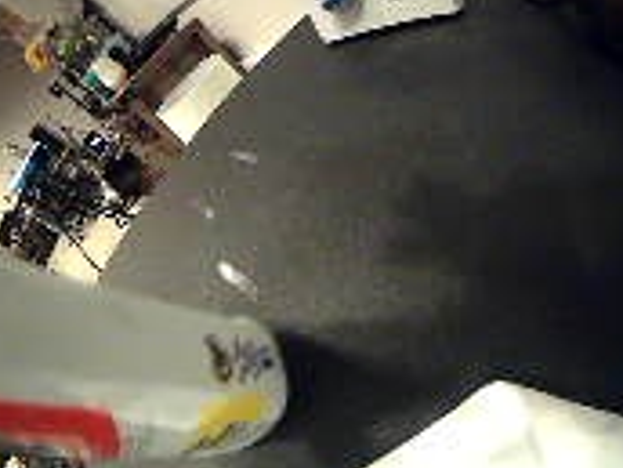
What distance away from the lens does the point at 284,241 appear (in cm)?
18.2

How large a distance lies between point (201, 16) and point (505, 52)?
114.3cm

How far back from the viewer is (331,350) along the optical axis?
0.439 feet

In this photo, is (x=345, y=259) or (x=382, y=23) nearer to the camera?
(x=345, y=259)

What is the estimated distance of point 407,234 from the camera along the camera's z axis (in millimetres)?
145

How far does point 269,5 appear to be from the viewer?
0.672 metres

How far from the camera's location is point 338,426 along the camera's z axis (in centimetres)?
11.3

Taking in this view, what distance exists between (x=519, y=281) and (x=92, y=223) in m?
4.227

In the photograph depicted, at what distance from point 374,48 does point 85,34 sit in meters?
1.180

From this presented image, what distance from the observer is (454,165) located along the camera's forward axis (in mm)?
149

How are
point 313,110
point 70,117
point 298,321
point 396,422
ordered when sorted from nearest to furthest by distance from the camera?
point 396,422 → point 298,321 → point 313,110 → point 70,117

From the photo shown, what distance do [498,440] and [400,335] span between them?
64 mm

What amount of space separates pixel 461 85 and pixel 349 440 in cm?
23.5

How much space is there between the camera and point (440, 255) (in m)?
0.130

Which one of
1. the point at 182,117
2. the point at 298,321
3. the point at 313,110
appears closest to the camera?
the point at 298,321

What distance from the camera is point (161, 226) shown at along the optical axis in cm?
27.5

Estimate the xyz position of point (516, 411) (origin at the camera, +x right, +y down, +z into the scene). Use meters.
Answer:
(0.074, 0.062, 0.071)

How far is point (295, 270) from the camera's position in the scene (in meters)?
0.168

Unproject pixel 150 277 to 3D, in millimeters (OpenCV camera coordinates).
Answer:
(-161, 44, 244)

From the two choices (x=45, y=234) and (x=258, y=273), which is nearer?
(x=258, y=273)

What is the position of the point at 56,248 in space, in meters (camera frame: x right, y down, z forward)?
(-4.335, 0.232, 3.449)

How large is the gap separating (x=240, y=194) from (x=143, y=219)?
6.80 inches
